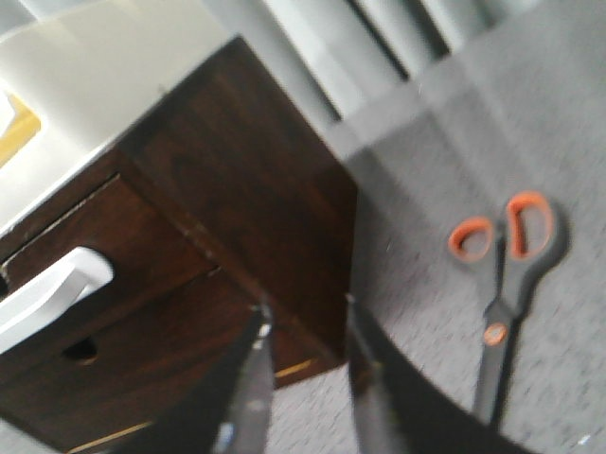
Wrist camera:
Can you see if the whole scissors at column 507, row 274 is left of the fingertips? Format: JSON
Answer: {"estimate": false}
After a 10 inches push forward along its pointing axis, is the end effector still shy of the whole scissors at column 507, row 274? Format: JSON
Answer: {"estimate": false}
